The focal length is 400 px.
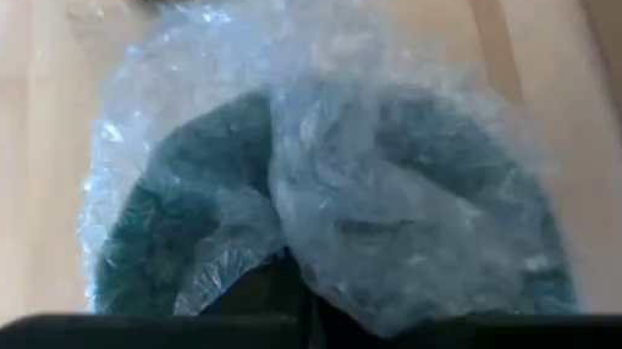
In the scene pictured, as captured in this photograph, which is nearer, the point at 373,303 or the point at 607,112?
the point at 373,303

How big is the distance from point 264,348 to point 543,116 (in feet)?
0.66

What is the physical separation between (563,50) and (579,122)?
3.7 cm

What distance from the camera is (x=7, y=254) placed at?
167mm

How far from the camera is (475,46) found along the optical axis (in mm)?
199

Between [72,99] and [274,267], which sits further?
[72,99]

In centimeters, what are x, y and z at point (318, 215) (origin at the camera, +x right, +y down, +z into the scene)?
(0.1, 0.9, 8.7)

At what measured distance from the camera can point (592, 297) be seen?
0.18 metres

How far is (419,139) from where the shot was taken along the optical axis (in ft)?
0.35

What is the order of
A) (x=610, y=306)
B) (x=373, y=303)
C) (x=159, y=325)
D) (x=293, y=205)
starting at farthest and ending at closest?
1. (x=610, y=306)
2. (x=293, y=205)
3. (x=373, y=303)
4. (x=159, y=325)

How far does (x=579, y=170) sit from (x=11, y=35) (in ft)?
0.93

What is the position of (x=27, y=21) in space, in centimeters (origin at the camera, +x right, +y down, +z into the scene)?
(-14.5, -7.8, 18.8)

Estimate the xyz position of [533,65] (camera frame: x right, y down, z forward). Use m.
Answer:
(0.107, -0.053, 0.199)

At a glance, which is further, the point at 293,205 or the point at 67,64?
the point at 67,64

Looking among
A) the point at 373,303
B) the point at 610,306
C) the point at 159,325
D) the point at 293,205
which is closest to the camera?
the point at 159,325

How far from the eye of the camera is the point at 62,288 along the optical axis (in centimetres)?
16.6

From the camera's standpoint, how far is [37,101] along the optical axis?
0.593 feet

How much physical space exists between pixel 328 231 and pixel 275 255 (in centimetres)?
1.6

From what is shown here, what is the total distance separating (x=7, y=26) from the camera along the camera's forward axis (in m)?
0.19

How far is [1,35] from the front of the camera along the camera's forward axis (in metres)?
0.19

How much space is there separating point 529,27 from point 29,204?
25.4 cm

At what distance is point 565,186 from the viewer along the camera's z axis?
0.19 m

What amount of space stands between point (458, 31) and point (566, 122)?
0.07 metres
